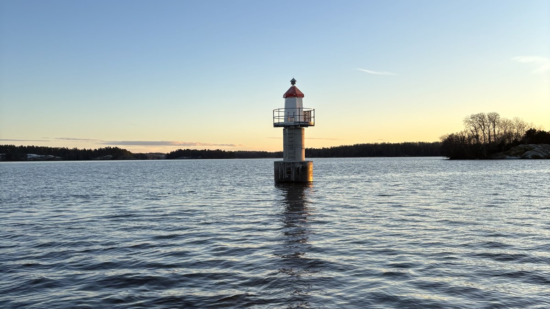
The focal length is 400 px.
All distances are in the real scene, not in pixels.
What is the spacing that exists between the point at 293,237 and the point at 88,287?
25.1 ft

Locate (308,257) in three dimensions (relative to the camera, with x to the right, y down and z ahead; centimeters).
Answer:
(99, 309, 1205)

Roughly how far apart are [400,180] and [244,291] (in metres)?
43.2

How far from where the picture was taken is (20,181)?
60594mm

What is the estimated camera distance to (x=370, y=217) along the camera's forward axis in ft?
65.1

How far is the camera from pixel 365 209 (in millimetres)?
22828

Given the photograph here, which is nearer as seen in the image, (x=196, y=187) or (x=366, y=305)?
(x=366, y=305)

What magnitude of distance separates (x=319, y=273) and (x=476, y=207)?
16.4 meters

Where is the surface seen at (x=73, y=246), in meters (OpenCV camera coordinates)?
(-7.04, 3.23, 14.06)

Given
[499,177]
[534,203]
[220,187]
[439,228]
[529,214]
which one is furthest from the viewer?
[499,177]

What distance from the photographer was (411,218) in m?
19.4

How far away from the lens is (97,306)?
27.2 feet

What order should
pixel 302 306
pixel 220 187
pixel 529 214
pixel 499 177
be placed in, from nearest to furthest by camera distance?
pixel 302 306 < pixel 529 214 < pixel 220 187 < pixel 499 177

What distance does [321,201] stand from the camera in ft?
91.1

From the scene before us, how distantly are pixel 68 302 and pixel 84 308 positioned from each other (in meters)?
0.57

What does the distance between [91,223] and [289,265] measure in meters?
12.5

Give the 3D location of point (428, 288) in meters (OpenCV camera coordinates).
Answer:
(3.46, 3.03, 9.10)

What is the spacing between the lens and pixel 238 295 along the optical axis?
8.72 metres

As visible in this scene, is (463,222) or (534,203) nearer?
(463,222)

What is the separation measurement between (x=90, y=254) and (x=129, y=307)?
5.51 metres

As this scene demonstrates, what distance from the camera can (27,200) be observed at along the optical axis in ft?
101

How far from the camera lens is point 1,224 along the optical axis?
19.2m

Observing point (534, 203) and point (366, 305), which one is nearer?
point (366, 305)
